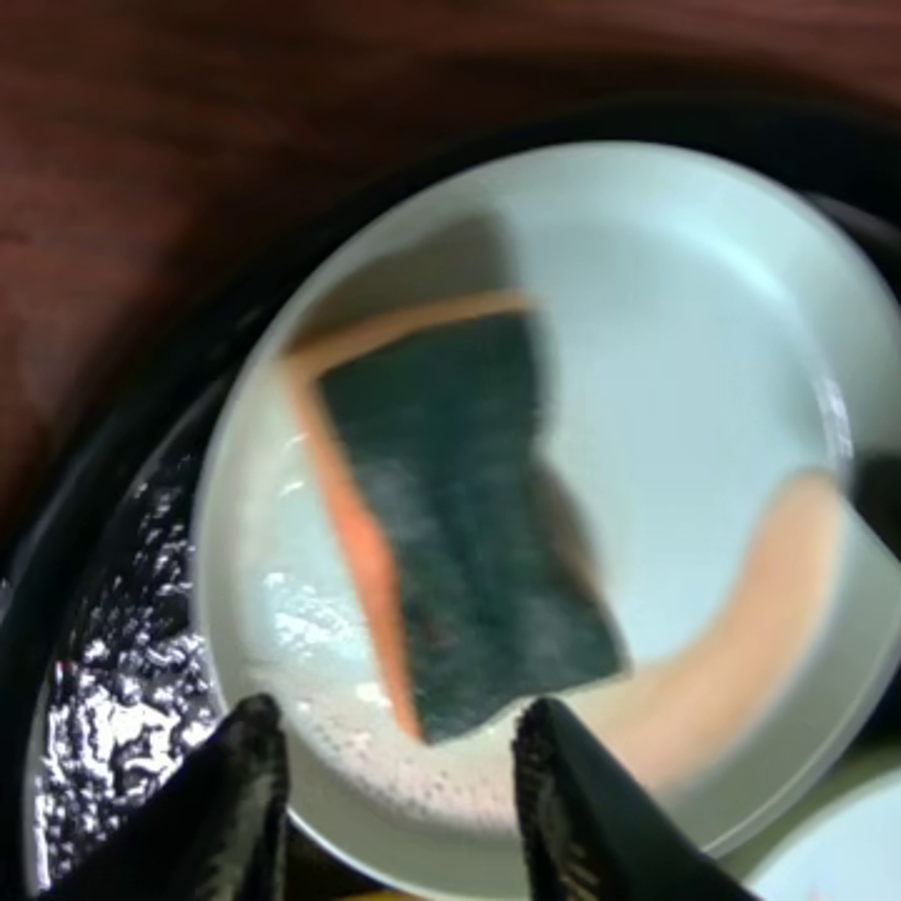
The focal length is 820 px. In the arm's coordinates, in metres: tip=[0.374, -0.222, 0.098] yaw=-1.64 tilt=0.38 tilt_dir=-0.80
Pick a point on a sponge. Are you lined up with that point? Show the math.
Sponge: at (414, 386)
Going straight down, the gripper lands at: (290, 528)
Offset right in the image ≈ 0.025 m
Offset up in the image ≈ 0.034 m
Image right, in the arm's axes = (cos(yaw), sin(yaw)) = (cos(-1.64), sin(-1.64)) = (-0.069, -0.998)
Image up, in the arm's axes = (-sin(yaw), cos(yaw)) = (0.998, -0.069)
Move = offset right × image right + offset up × image up = 0.025 × (-0.069, -0.998) + 0.034 × (0.998, -0.069) = (0.032, -0.027) m
Goal = tip + move = (0.374, -0.222) + (0.032, -0.027) = (0.406, -0.249) m
Distance to move = √(0.032² + (-0.027)²) = 0.042 m
Lined up (within 0.02 m)? 0.042 ≥ 0.02, so no
